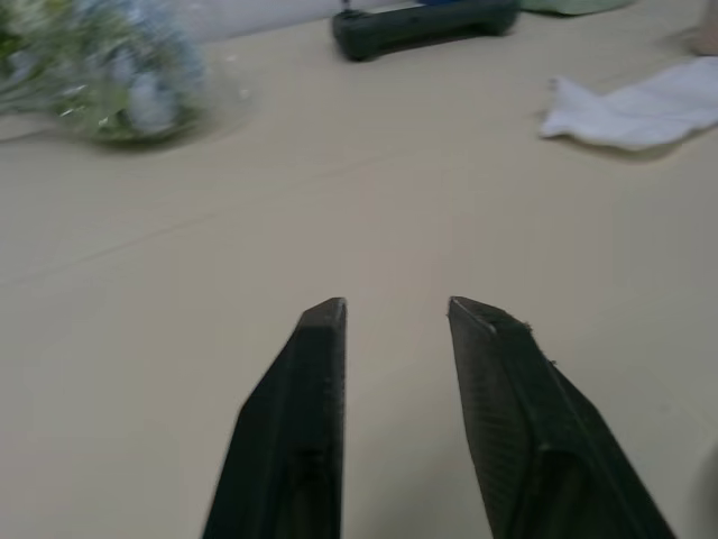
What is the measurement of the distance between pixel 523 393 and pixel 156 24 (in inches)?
14.55

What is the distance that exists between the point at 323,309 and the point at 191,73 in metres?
0.323

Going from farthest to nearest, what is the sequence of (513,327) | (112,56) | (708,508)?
(112,56)
(708,508)
(513,327)

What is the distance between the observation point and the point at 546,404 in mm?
61

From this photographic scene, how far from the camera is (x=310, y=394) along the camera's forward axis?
63 millimetres

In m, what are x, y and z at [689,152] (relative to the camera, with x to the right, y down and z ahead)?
(0.219, -0.076, 0.288)

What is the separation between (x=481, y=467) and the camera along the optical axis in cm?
7.6

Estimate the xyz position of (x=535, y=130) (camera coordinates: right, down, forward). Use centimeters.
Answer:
(13.5, -10.4, 33.5)

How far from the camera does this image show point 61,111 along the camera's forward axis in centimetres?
33.6

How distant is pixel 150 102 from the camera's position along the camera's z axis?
1.034 ft

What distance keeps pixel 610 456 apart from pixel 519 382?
0.014 meters

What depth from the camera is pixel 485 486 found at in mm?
75

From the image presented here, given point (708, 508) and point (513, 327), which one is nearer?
point (513, 327)

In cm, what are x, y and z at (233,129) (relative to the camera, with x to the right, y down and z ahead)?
(-11.1, -12.3, 39.5)

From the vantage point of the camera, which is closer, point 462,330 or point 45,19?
point 462,330

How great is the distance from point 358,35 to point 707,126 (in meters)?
0.328

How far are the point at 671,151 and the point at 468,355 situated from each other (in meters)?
0.296

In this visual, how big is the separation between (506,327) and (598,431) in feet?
0.068

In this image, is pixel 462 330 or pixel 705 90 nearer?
pixel 462 330

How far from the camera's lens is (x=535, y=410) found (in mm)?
60

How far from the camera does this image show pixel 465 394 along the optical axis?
0.282ft

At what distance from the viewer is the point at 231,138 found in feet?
1.258

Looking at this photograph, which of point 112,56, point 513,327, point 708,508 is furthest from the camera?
point 112,56
